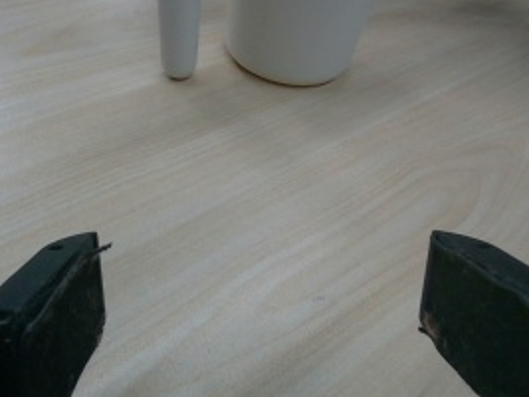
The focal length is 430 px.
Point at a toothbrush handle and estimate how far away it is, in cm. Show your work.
Location: (179, 32)
Endpoints: (161, 33), (199, 33)
Apparent size = 199 − 161 = 38 px
True size ≈ 1.7 cm
Depth = focal length × true size / apparent size = 430 × 1.7 / 38 = 19.2 cm
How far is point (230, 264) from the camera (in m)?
0.144
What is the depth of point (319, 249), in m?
0.154
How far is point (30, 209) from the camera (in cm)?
14.8
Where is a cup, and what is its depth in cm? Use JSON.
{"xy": [300, 32], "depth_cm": 19.7}
